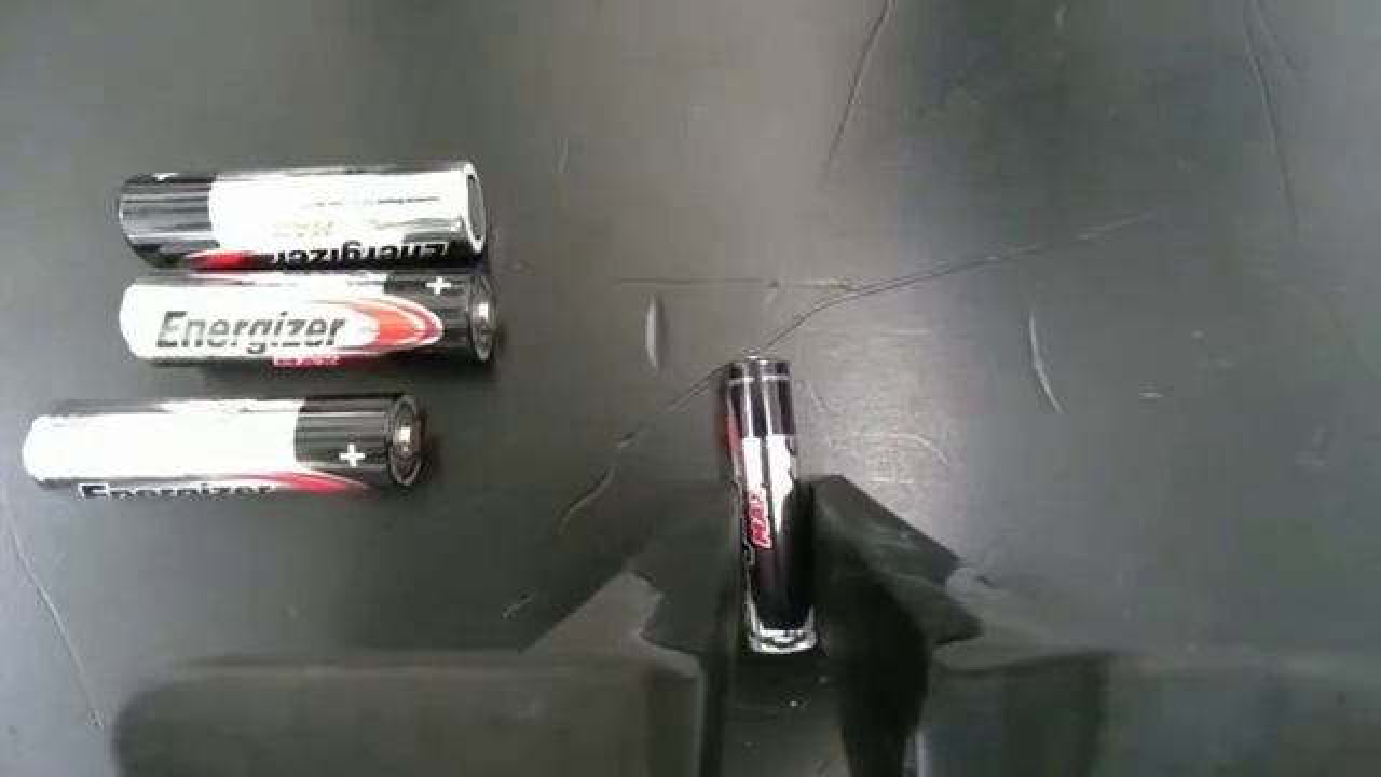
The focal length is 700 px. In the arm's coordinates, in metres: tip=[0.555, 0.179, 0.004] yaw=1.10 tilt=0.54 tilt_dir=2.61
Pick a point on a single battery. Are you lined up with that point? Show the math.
Single battery: at (769, 529)
Where the gripper would land: (767, 510)
Error right in the picture ≈ -0.001 m
Error up in the picture ≈ -0.003 m
Picture right, in the arm's axes = (cos(yaw), sin(yaw)) = (cos(1.10), sin(1.10)) = (0.454, 0.891)
Picture up, in the arm's axes = (-sin(yaw), cos(yaw)) = (-0.891, 0.454)
Move = error right × picture right + error up × picture up = -0.001 × (0.454, 0.891) + (-0.003) × (-0.891, 0.454) = (0.002, -0.002) m
Goal = tip + move = (0.555, 0.179) + (0.002, -0.002) = (0.557, 0.177) m
Length of the move = √(0.002² + (-0.002)²) = 0.003 m
Lined up (within 0.02 m)? 0.003 < 0.02, so yes
